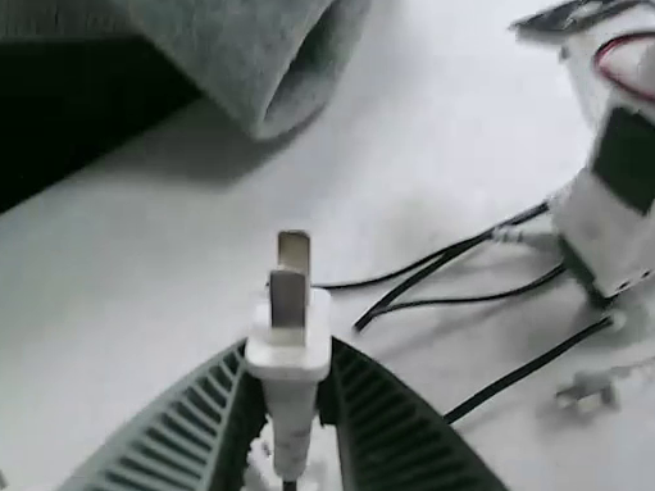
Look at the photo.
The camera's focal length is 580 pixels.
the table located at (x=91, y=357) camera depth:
29.1 centimeters
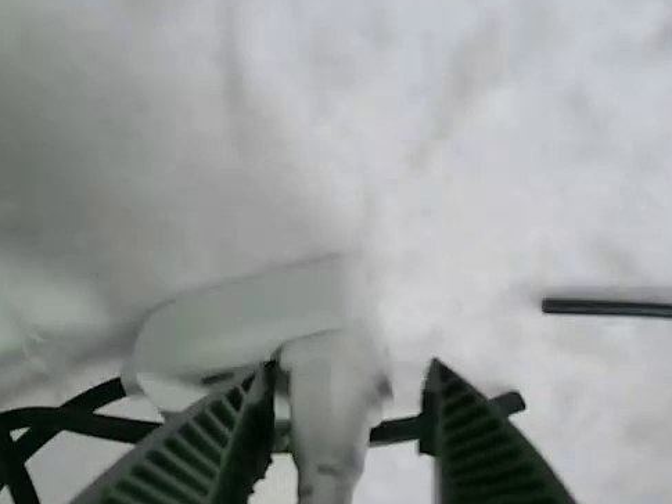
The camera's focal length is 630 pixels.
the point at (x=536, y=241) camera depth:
12.3 centimeters
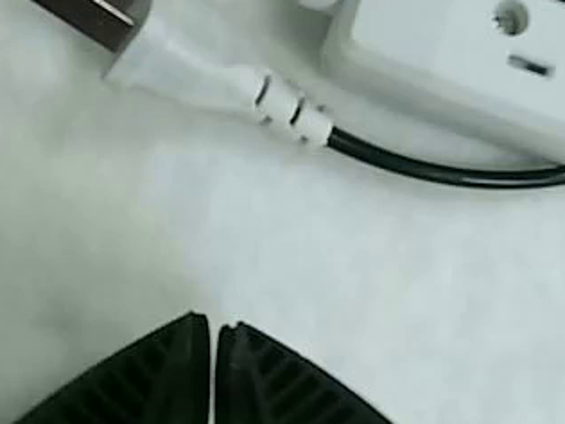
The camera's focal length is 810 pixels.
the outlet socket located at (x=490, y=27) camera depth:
13.6 centimeters
